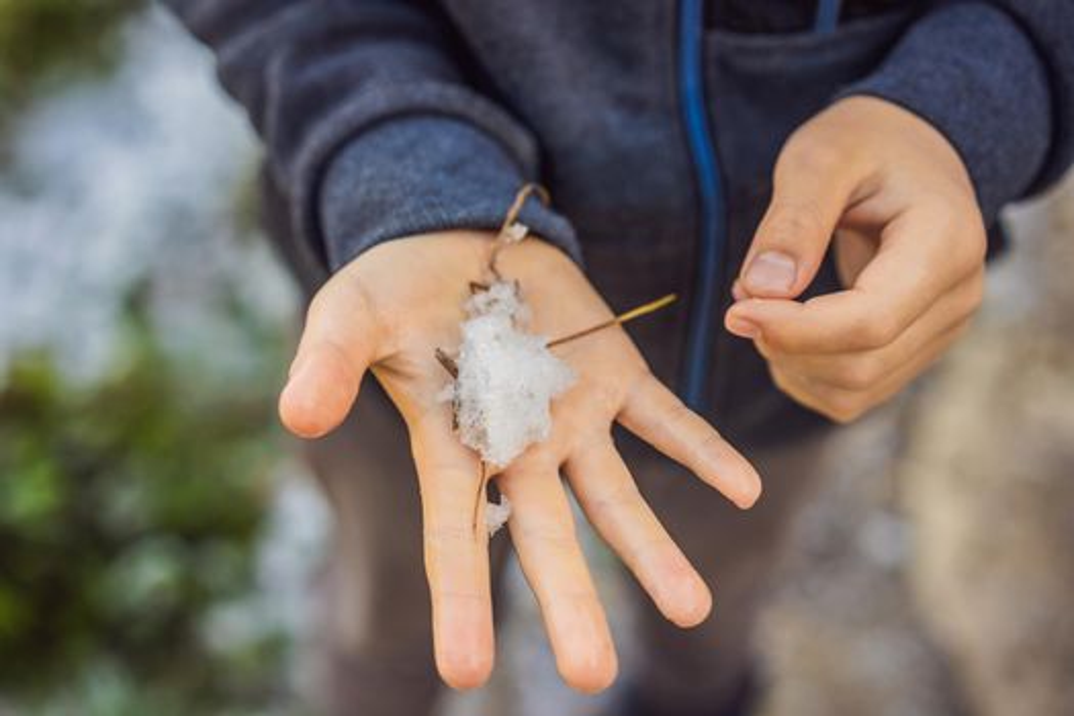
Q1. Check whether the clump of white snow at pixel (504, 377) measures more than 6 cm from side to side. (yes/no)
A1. No.

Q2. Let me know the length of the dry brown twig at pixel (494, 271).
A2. Around 9.1 cm.

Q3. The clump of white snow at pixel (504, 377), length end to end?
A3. Around 4.9 cm.

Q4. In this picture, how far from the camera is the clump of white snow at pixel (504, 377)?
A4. Around 42.0 cm.

